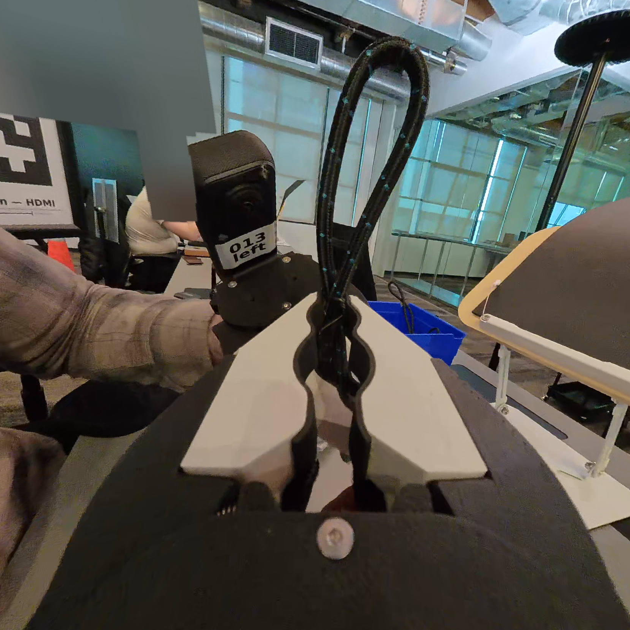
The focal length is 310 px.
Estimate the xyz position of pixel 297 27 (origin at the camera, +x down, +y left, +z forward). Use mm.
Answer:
(-3345, 180, 3760)

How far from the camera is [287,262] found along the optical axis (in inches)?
8.51

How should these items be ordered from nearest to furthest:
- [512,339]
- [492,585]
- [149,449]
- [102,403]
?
1. [492,585]
2. [149,449]
3. [512,339]
4. [102,403]

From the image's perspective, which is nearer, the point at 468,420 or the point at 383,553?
the point at 383,553

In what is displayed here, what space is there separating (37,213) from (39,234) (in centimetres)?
3.7

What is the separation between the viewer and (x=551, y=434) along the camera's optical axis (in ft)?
1.517

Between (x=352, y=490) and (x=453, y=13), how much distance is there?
14.021 ft

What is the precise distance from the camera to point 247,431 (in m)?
0.072

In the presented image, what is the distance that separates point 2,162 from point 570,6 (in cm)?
368.8

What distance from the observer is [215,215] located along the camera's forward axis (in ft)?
0.519

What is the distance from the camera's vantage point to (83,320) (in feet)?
1.057

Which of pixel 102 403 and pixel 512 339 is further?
pixel 102 403

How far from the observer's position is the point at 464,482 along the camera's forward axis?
0.059 m

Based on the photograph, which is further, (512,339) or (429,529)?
(512,339)

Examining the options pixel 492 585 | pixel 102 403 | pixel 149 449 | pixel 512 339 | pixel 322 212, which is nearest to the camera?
pixel 492 585

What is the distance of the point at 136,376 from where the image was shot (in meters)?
0.317

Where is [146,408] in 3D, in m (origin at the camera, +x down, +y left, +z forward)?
(0.126, 0.222, 0.419)

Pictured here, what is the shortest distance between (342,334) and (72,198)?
2.422ft

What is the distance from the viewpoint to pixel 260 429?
2.83 inches

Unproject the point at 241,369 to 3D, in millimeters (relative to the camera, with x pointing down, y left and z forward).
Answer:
(16, 21, 90)

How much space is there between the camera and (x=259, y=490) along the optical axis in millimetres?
59

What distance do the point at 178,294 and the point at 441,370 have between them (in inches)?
39.15

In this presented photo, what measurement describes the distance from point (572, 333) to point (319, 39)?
484.6cm
